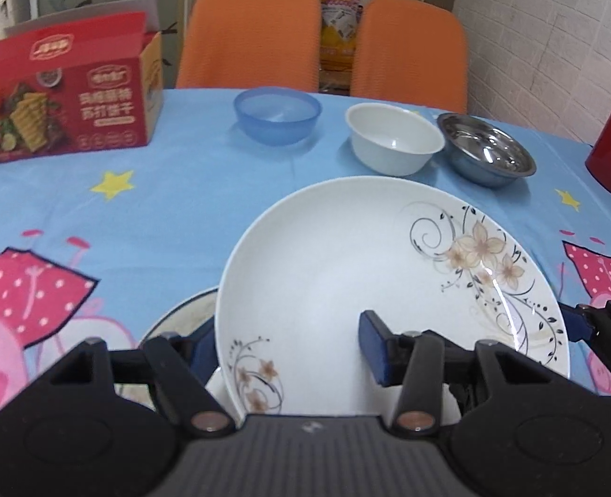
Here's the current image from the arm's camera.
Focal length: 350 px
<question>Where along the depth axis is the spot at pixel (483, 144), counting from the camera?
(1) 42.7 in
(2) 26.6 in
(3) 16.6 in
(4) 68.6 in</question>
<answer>3</answer>
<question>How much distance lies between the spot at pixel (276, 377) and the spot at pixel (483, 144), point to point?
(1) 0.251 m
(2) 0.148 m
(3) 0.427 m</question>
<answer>3</answer>
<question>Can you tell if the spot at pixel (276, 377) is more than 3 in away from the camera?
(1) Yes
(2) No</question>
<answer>1</answer>
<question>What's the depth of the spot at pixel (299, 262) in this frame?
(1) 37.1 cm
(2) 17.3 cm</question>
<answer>2</answer>
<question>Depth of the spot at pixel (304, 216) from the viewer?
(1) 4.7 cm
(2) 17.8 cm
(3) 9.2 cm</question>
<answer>2</answer>
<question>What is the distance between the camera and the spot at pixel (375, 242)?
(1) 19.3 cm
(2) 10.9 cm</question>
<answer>1</answer>
